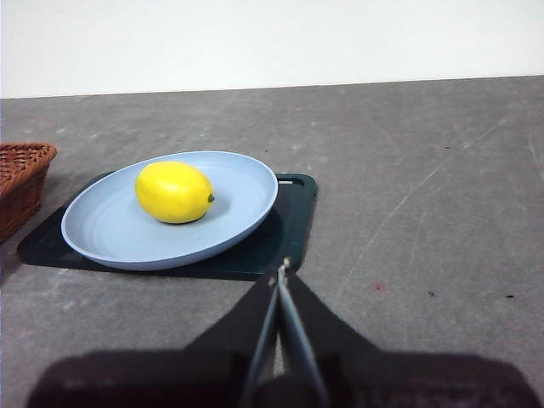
Ranking pixel (52, 183) and pixel (252, 291) by depth, the farther comes out as pixel (52, 183).
Between pixel (430, 144) and pixel (479, 337), the object deeper in the scene is pixel (430, 144).
As the crow flies, pixel (52, 183) to pixel (439, 184) is 45.9 cm.
Between pixel (71, 172) and pixel (439, 184), the lens is nearest to pixel (439, 184).
The estimated depth of pixel (417, 194) from the camera is 39.2 cm.
Measured point to point, pixel (252, 291) and pixel (430, 144) are 43.7 cm apart.
